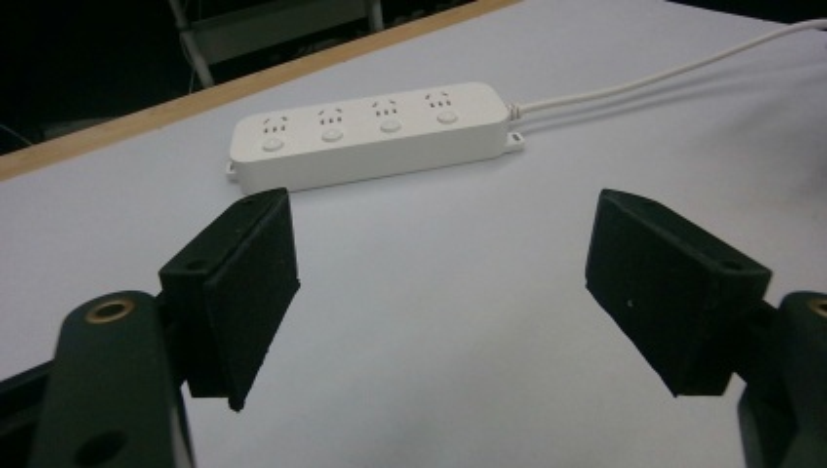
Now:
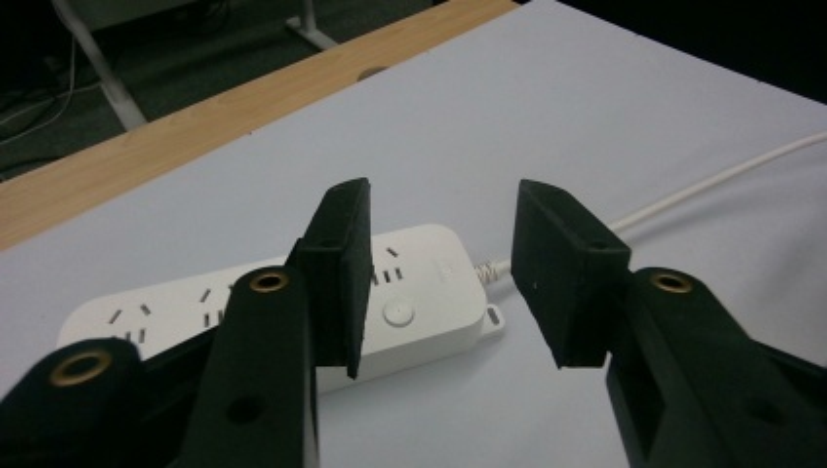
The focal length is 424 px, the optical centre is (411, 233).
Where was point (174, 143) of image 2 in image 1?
[290, 76]
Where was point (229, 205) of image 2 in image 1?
[330, 99]
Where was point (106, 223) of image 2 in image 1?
[248, 109]
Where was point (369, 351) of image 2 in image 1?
[426, 133]
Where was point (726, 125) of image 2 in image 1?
[727, 44]
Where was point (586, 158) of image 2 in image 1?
[600, 67]
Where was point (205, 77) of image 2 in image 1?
hidden
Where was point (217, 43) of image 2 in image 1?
hidden
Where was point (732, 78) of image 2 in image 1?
[740, 17]
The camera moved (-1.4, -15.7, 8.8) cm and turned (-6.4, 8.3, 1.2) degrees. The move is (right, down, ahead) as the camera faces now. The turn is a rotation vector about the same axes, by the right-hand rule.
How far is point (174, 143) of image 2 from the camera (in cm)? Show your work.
Match in image 1: (290, 76)
Lens distortion: small
Without the rotation = (290, 76) rotated by (6.4, -8.3, -1.2) degrees = (208, 12)
Parallax in y = 12 - 143 = -131 px
Pixels from centre = 12 - 233 = -221 px
Depth = (focal length · move down - pixels from centre · move ahead) / parallax = (424 · (-15.7) - (-221) · 8.8) / (-131) = (-6656.8 - (-1944.8)) / (-131) = -4712 / (-131) = 36.0 cm
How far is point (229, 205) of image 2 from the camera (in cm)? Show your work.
Match in image 1: (330, 99)
Lens distortion: small
Without the rotation = (330, 99) rotated by (6.4, -8.3, -1.2) degrees = (255, 40)
Parallax in y = 40 - 205 = -165 px
Pixels from centre = 40 - 233 = -193 px
Depth = (focal length · move down - pixels from centre · move ahead) / parallax = (424 · (-15.7) - (-193) · 8.8) / (-165) = (-6656.8 - (-1698.4)) / (-165) = -4958.4 / (-165) = 30.1 cm
